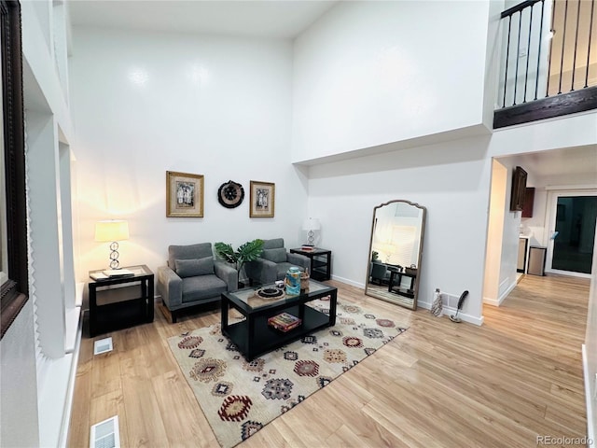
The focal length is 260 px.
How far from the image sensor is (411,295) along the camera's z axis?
3.72m

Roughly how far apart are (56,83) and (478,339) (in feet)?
14.8

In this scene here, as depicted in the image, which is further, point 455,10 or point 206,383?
point 455,10

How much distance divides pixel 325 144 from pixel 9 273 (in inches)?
161

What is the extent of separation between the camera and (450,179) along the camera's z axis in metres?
3.43

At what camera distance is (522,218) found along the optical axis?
6070mm

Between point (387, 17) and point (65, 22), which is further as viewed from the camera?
point (387, 17)

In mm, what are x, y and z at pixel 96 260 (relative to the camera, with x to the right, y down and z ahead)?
(-2622, 478, 3318)

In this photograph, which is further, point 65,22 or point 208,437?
point 65,22

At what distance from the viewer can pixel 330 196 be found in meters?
5.00

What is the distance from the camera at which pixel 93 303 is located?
2.73 metres

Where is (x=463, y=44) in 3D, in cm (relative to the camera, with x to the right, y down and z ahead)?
(179, -195, 278)

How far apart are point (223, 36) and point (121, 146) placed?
237cm

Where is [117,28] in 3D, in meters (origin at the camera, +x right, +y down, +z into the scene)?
(-2.35, -2.54, 3.32)

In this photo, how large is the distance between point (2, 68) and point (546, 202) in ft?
27.0

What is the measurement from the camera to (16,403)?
2.76ft

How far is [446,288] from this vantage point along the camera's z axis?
11.4 feet

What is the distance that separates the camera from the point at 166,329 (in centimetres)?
289

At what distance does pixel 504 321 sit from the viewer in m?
3.28

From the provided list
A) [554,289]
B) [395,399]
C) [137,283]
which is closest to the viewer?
[395,399]

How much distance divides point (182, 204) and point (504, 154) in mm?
4289

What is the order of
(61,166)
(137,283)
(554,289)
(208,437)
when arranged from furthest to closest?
(554,289) → (137,283) → (61,166) → (208,437)

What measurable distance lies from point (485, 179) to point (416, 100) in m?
1.29
